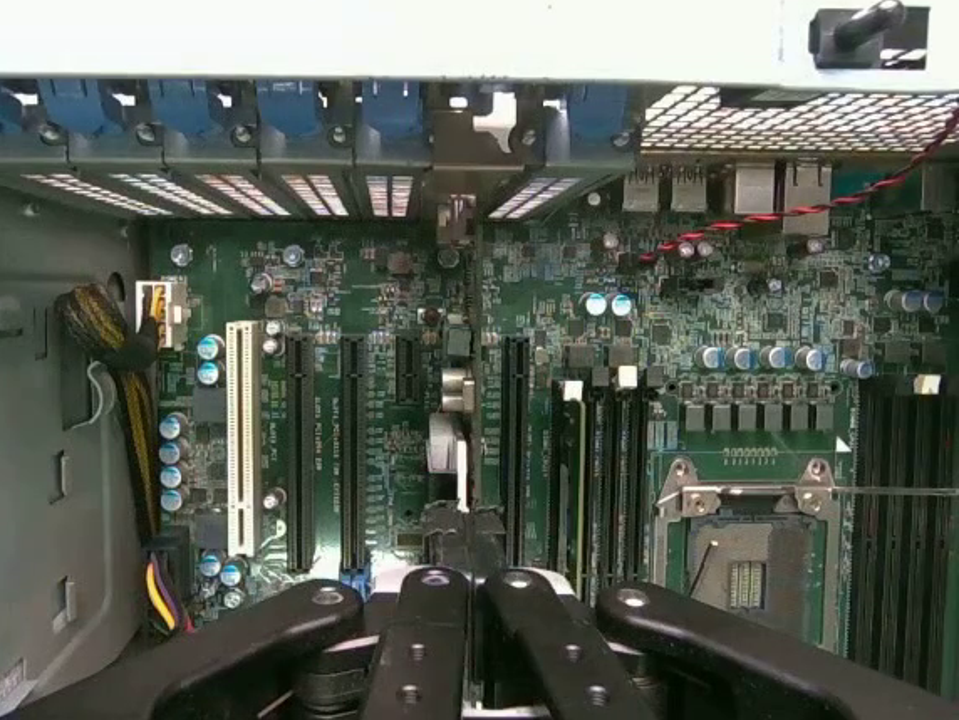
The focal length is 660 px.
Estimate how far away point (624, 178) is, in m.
0.24
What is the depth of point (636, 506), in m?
0.26
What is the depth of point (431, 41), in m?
0.10
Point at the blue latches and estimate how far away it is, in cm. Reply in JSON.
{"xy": [299, 106], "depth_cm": 12.7}
